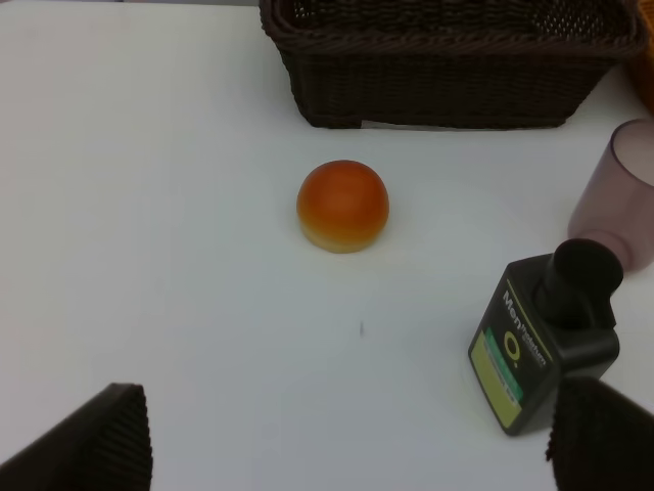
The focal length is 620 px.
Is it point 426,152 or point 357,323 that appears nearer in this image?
point 357,323

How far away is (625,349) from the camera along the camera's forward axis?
415 millimetres

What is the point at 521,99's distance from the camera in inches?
19.33

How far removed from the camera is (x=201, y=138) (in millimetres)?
517

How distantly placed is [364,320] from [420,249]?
0.249 ft

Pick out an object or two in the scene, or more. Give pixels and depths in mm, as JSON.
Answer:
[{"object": "grey pump dispenser", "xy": [547, 354], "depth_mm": 306}, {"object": "orange-red bun", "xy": [343, 205], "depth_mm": 421}]

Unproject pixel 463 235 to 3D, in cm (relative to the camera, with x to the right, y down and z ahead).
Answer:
(9.8, -1.0, 46.7)

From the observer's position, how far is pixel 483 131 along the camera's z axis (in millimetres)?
536

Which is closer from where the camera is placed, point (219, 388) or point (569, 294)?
point (569, 294)

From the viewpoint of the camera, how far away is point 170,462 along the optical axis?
0.356 metres

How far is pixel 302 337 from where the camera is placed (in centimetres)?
40.8

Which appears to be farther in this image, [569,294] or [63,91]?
[63,91]

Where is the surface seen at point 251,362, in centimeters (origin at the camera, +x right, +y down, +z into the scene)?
(-5.2, 7.3, 39.6)

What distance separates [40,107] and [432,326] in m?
0.375

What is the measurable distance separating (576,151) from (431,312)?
0.212m

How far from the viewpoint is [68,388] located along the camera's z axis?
1.246ft

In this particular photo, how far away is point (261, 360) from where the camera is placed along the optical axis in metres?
0.397
